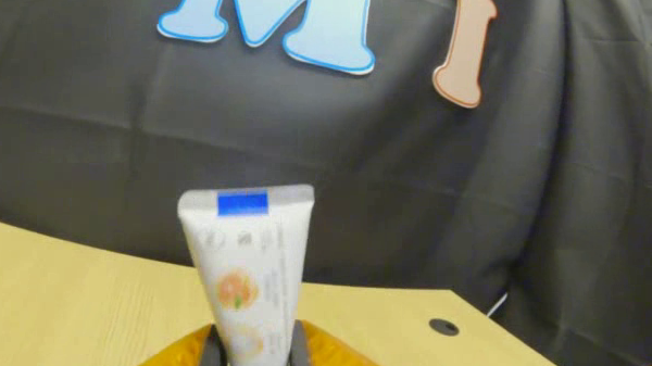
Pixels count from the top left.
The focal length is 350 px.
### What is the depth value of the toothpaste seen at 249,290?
93 mm

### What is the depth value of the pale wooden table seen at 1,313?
217 mm

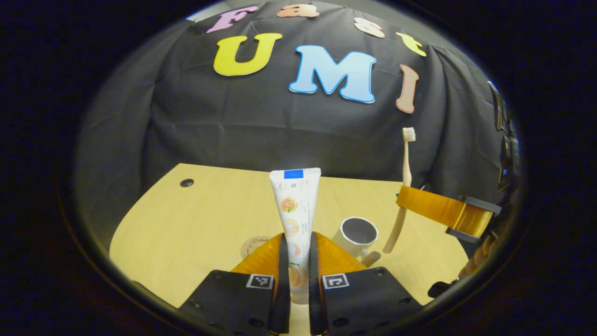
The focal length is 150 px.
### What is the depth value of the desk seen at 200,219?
340 mm

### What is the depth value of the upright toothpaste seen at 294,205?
104 mm

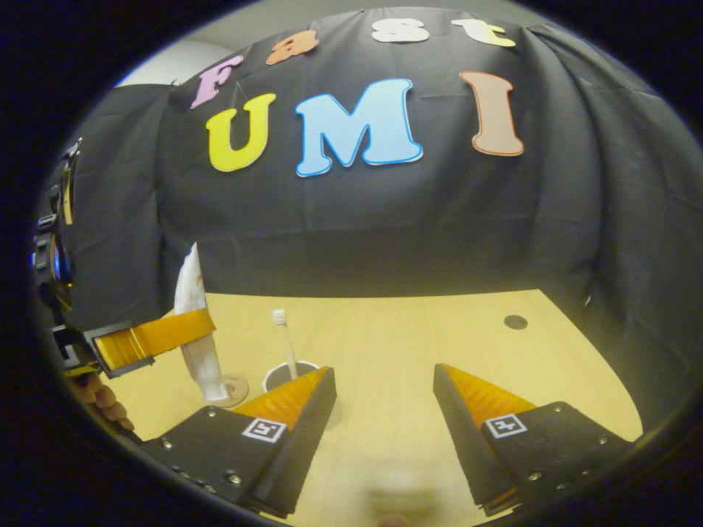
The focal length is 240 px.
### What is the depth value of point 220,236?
756 mm

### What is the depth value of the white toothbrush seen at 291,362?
251 mm

